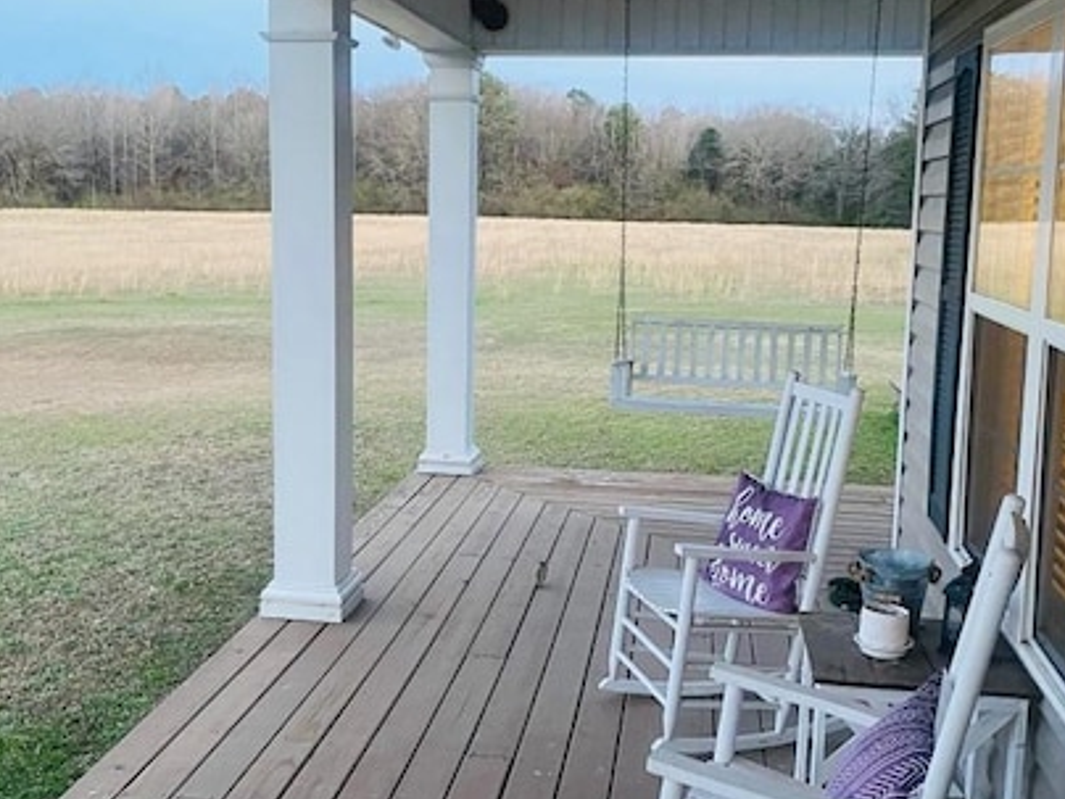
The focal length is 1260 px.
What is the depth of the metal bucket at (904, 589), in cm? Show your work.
Opposite edges: (858, 552), (935, 586)
Real size ≈ 19.6 cm
Apparent size = √((935 - 858)² + (586 - 552)²) = 84 px
Distance = focal length · real size / apparent size = 1260 · 19.6 / 84 = 294.0 cm
